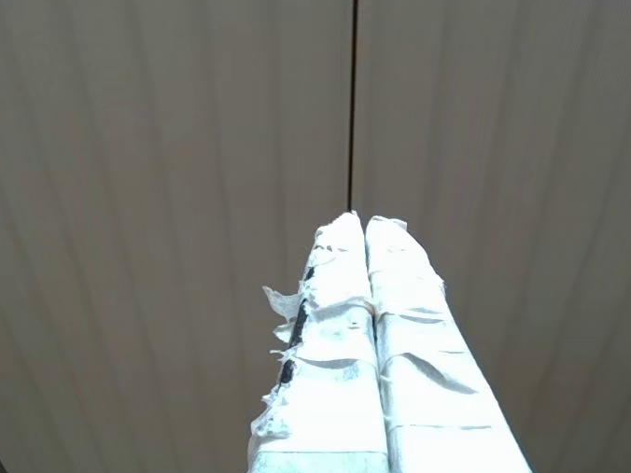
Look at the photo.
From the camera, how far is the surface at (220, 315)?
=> approx. 21.5 inches
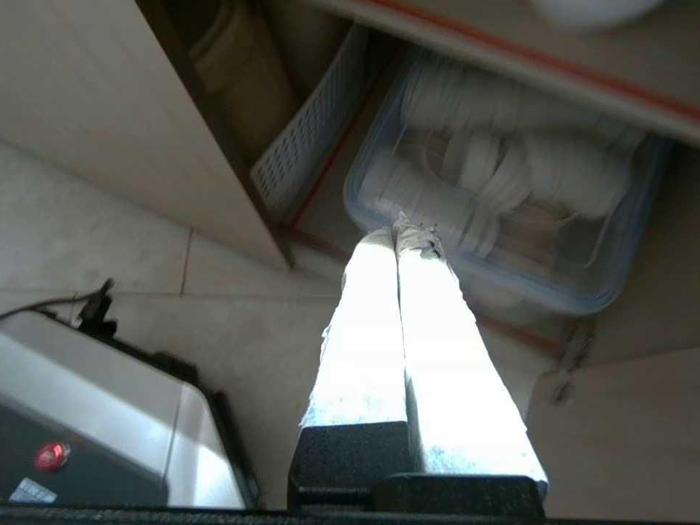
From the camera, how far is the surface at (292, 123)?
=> approx. 22.6 inches
